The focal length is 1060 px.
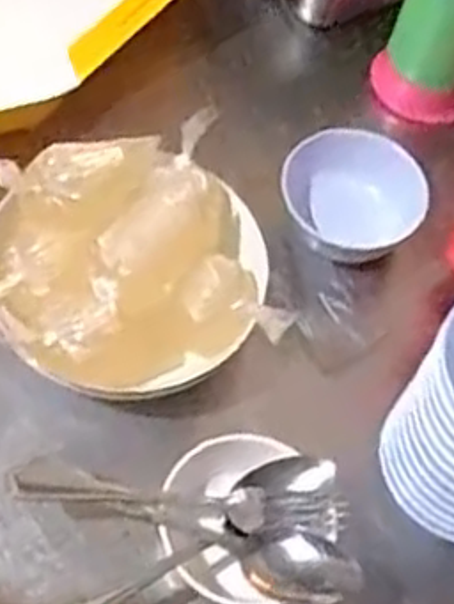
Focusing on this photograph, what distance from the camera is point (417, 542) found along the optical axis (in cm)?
62.4

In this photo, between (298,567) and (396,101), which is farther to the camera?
(396,101)

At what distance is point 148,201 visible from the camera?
0.62 metres

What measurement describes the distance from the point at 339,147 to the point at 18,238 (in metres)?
0.23

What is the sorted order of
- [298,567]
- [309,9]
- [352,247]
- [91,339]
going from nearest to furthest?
1. [298,567]
2. [91,339]
3. [352,247]
4. [309,9]

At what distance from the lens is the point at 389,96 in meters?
0.81

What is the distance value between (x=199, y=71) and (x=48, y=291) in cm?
27.0

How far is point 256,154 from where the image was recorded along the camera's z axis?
821 mm

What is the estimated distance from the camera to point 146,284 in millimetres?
608

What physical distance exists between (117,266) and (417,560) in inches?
9.42

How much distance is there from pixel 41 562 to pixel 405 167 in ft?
1.11

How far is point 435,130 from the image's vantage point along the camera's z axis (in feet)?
2.66

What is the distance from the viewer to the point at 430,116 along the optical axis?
0.80 m

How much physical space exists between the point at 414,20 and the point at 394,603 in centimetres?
39.6

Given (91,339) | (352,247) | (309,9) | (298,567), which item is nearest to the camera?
(298,567)

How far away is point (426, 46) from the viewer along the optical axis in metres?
0.77

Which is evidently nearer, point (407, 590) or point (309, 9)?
point (407, 590)

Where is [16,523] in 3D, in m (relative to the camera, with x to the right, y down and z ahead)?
(-0.118, 0.125, 0.593)

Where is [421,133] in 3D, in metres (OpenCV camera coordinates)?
(0.147, -0.129, 0.817)

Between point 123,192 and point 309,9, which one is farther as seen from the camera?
point 309,9

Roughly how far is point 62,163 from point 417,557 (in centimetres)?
31.0

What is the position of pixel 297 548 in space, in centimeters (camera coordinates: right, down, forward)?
(3.5, 12.5, 54.8)

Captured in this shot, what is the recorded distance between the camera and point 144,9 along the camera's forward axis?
725 millimetres
